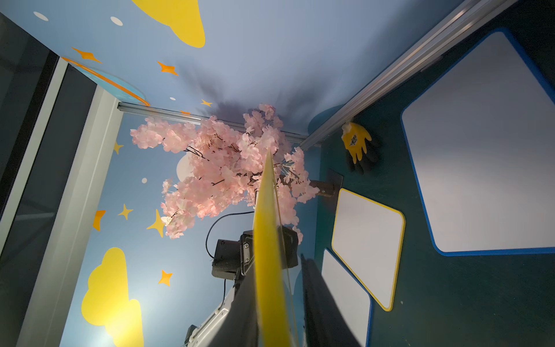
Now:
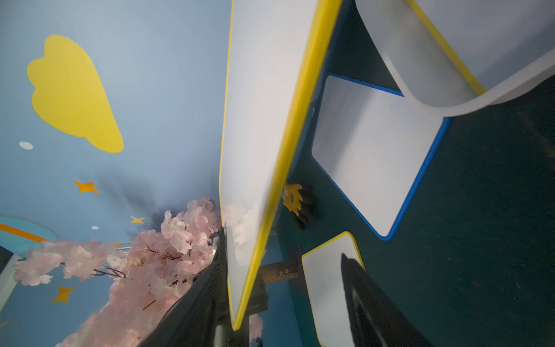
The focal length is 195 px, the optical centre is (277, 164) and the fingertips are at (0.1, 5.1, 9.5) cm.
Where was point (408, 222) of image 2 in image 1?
[477, 264]
